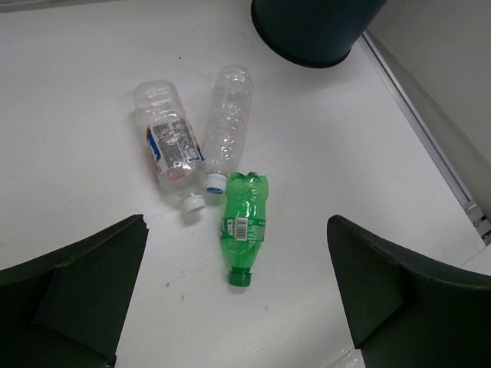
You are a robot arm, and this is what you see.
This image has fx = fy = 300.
Would the gripper still be short of the green bottle after advancing 7 cm in the direction it points?
Answer: Yes.
